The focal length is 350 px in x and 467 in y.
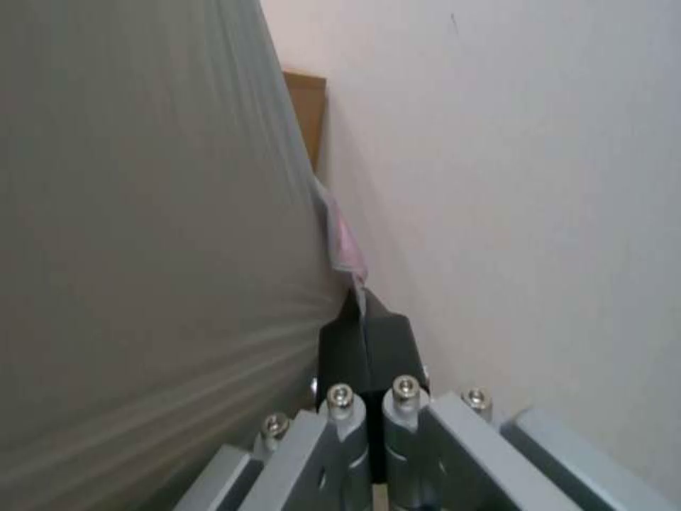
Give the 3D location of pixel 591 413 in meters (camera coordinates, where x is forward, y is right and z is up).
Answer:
(0.528, 0.388, -0.179)

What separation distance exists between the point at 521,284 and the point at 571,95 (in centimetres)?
20.9

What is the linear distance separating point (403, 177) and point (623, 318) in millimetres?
348

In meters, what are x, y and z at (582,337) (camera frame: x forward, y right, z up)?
(0.510, 0.361, -0.088)

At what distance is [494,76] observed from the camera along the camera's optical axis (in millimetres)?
483

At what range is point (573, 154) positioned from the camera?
0.468m

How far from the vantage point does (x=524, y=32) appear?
18.10 inches

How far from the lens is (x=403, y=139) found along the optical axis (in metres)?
0.547

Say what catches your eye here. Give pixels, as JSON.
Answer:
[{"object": "sheet", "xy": [141, 248]}]

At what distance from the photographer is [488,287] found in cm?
54.6

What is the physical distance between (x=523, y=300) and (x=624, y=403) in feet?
0.597

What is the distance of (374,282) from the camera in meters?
0.613

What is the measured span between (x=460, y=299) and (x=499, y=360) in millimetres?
98

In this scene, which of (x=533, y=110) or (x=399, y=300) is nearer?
(x=533, y=110)

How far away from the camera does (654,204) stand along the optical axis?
0.447 m

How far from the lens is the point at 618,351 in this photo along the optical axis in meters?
0.497
